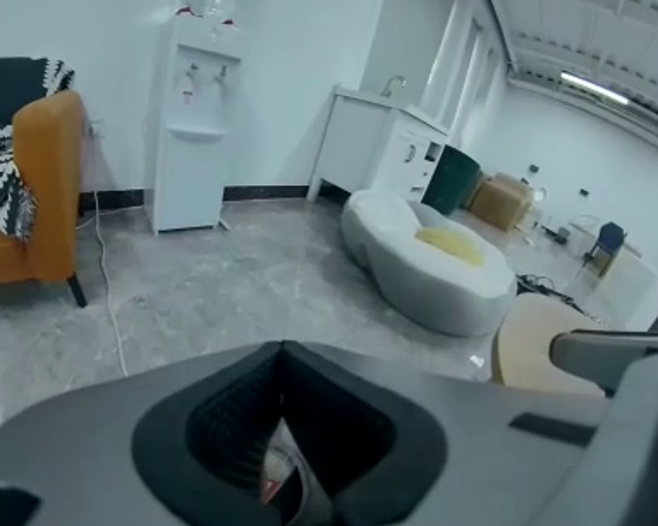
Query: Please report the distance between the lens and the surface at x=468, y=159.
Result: about 221.9 centimetres
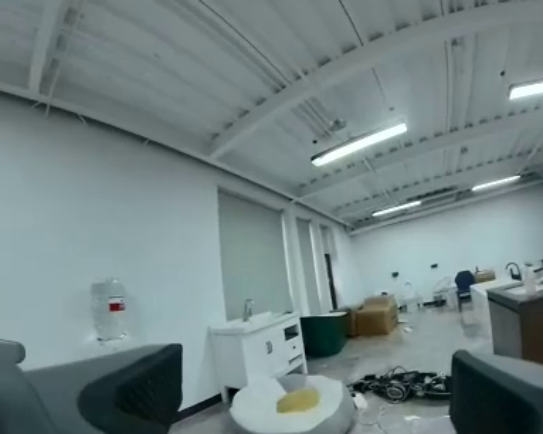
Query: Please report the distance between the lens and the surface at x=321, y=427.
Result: about 88.0 centimetres
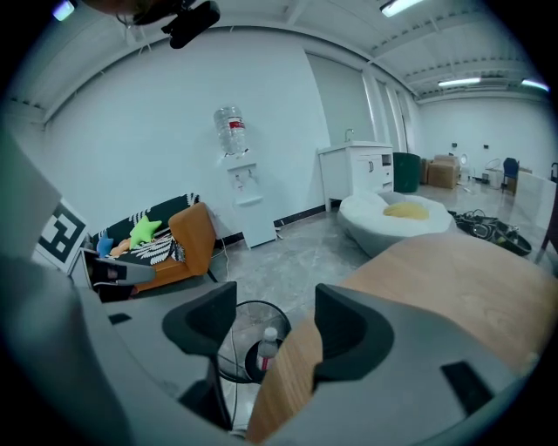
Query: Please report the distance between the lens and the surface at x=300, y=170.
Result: about 144.2 centimetres
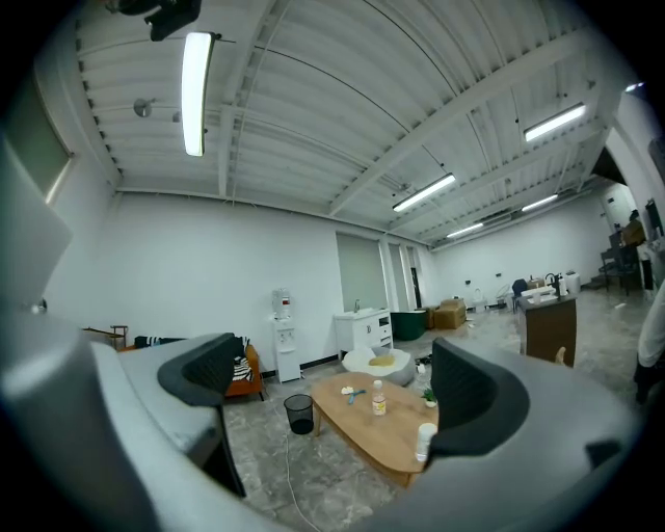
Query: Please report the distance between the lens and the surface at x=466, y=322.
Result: about 317.0 centimetres
